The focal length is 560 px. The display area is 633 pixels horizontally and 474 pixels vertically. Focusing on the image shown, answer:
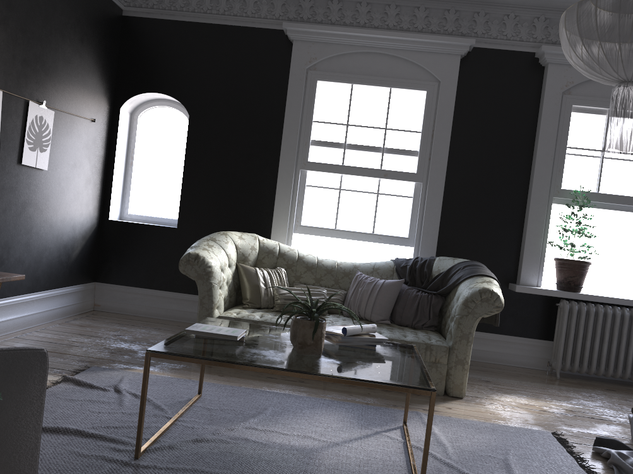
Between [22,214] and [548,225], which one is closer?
[22,214]

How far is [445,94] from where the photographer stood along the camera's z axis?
20.1ft

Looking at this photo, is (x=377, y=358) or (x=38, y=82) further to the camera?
(x=38, y=82)

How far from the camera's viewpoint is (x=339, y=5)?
6291mm

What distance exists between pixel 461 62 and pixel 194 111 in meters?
3.08

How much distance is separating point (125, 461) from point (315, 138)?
4.30 metres

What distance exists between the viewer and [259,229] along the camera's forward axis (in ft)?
21.2

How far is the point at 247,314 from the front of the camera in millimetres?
4884

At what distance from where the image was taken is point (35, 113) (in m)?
5.09

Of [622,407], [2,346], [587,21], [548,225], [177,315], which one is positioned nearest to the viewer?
[587,21]

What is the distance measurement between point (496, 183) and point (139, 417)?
15.5 feet

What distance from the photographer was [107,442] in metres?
2.95

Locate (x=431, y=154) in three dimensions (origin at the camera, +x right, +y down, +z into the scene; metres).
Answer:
(1.26, -0.90, 6.14)

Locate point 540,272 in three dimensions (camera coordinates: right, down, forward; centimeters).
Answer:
(244, 39, 607)

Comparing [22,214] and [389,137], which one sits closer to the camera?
[22,214]

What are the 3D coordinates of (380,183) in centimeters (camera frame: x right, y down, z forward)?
(72, -60, 629)

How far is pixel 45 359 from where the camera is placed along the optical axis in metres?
1.74

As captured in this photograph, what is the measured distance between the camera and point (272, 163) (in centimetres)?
643

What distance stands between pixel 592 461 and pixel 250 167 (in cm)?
445

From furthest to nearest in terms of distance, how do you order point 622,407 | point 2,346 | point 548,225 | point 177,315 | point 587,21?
point 177,315
point 548,225
point 622,407
point 2,346
point 587,21

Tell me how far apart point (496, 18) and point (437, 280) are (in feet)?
9.96

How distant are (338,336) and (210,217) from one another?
3.52 meters

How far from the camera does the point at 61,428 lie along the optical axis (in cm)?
302
